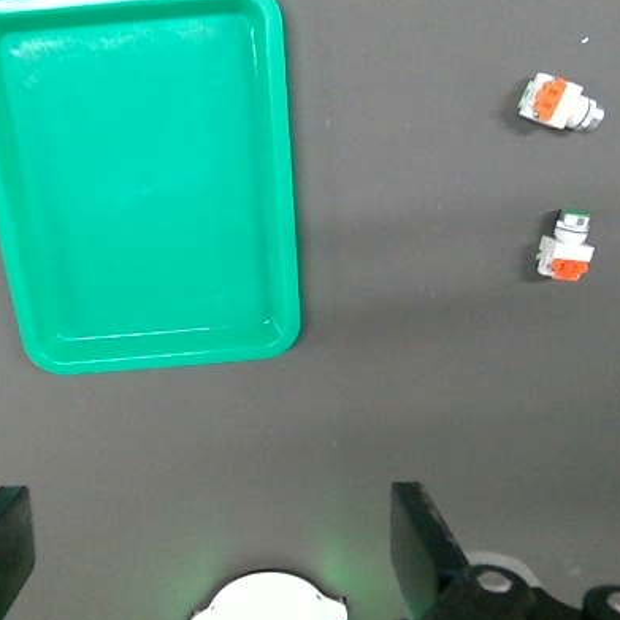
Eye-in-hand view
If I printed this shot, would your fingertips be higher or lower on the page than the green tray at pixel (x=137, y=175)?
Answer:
Lower.
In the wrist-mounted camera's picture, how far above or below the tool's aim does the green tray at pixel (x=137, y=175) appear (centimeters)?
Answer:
Up: 13.3 cm.
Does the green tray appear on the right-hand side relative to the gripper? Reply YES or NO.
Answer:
NO.
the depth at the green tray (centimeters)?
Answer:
Approximately 55.5 cm.
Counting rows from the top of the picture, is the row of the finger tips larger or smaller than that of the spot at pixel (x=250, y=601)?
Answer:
Smaller.
